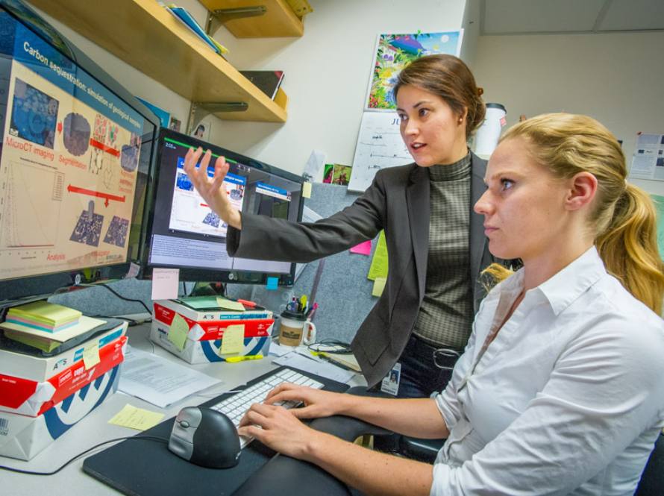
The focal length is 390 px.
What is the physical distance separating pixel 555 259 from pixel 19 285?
76cm

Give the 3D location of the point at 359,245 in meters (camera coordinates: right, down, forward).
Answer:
(0.10, -0.01, 1.35)

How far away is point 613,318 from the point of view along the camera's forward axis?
1.55 feet

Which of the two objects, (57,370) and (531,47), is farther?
(531,47)

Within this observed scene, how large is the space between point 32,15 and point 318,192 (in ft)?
3.40

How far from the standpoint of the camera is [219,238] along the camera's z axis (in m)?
1.04

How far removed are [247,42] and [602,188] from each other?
1.57 metres

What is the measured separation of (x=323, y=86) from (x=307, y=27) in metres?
0.28

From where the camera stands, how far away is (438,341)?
3.26 feet

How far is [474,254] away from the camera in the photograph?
962 millimetres

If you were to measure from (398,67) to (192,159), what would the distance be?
1023 mm

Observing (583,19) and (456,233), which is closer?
(456,233)

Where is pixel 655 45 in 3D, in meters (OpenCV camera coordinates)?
(1.59, -0.99, 1.89)

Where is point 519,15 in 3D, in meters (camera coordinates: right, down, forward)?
(0.95, -1.17, 1.94)

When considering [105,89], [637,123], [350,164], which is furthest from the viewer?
[637,123]

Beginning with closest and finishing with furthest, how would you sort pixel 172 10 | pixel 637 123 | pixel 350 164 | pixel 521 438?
pixel 521 438 < pixel 172 10 < pixel 350 164 < pixel 637 123

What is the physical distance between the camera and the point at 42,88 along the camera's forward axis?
49 centimetres

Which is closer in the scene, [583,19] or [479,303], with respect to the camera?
[479,303]

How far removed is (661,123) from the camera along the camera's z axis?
182 cm

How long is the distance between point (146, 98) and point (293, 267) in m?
0.73

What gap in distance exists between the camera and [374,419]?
2.30ft

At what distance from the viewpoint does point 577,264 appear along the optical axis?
0.56m

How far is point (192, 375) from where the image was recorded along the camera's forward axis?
80 cm
